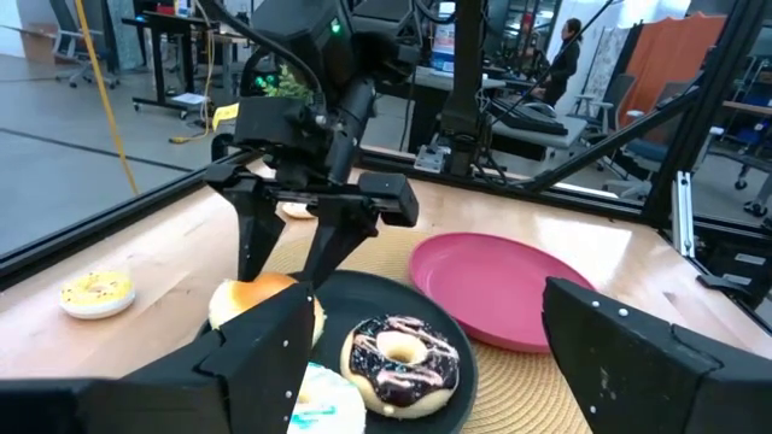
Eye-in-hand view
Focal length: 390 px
Relative to the gripper, how far over to the left or right is the black plate at column 360, row 295?
Best guess: 3.8 cm left.
Straight-line distance, gripper fingertips to the red plate at column 478, row 271?
I estimate 34.7 cm.
How far sideways, vertically and forward or back is the donut at column 398, row 356 from the tool tip?
Roughly 0.4 cm left, 12.5 cm down and 12.5 cm forward.
Suppose you drive the end effector forward by 9 cm. Would you still come up short of the black plate at column 360, row 295? (yes/no)
Yes
